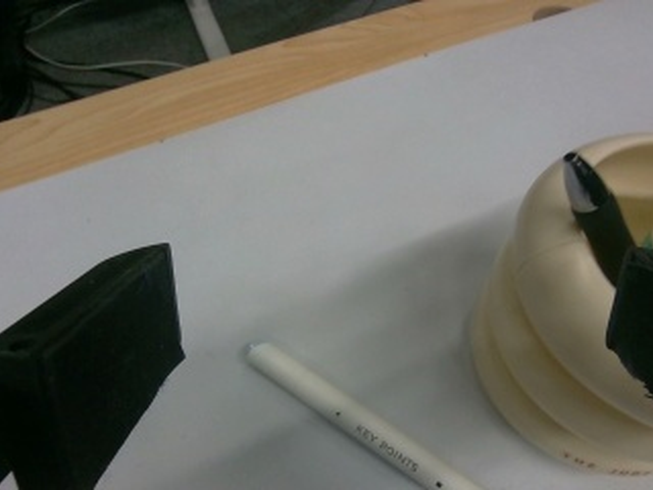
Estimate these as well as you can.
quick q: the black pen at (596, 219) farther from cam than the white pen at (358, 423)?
nope
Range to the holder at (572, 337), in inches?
5
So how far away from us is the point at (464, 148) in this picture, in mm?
276
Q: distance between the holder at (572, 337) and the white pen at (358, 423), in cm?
10
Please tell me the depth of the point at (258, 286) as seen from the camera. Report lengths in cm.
23
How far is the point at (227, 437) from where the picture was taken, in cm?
19
